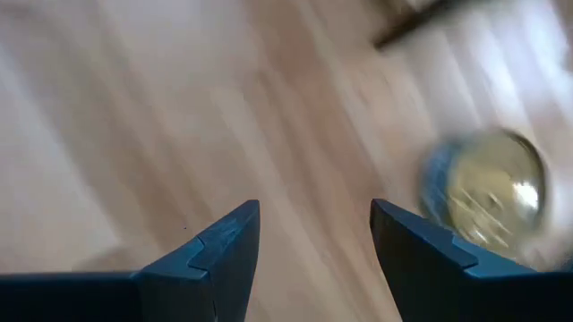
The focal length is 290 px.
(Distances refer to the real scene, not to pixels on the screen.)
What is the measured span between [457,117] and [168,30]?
0.717ft

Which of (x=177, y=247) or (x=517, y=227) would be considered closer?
(x=177, y=247)

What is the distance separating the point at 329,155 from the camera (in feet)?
0.668

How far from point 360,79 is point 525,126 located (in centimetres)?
15.7

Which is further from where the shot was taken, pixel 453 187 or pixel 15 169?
pixel 453 187

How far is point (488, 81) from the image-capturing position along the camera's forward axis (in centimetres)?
23.8

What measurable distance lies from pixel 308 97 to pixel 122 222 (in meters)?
0.140

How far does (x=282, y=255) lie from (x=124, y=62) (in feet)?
0.509

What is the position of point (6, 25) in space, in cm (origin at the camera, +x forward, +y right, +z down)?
(15.7, -15.5, -7.4)

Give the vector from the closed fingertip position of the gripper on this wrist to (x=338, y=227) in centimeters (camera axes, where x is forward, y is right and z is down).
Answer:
(9.6, 2.2, 2.8)

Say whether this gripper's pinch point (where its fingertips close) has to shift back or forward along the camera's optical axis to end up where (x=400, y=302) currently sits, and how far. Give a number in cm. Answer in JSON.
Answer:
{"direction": "back", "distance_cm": 2.5}

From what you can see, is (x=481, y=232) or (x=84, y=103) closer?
(x=84, y=103)

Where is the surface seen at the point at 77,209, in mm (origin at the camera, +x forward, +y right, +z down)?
(165, -123, 27)

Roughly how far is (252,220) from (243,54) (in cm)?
13.5

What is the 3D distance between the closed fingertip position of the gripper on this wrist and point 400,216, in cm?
3.1

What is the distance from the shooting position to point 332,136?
204 millimetres

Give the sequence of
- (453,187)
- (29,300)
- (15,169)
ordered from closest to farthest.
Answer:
(29,300)
(15,169)
(453,187)

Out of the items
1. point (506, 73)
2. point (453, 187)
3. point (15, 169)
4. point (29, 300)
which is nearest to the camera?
point (29, 300)

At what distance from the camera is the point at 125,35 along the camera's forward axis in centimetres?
17.1

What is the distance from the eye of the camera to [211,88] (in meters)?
0.184

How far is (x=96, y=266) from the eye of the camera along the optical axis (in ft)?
0.548

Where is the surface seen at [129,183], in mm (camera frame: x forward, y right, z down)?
(172, -97, 13)

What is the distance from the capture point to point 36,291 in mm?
35

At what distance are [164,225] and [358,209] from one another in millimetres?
129

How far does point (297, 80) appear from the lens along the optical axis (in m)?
0.198

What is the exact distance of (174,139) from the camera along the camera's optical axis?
0.178 metres

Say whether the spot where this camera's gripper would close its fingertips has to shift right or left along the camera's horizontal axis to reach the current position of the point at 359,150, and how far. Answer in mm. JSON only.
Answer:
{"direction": "right", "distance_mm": 37}
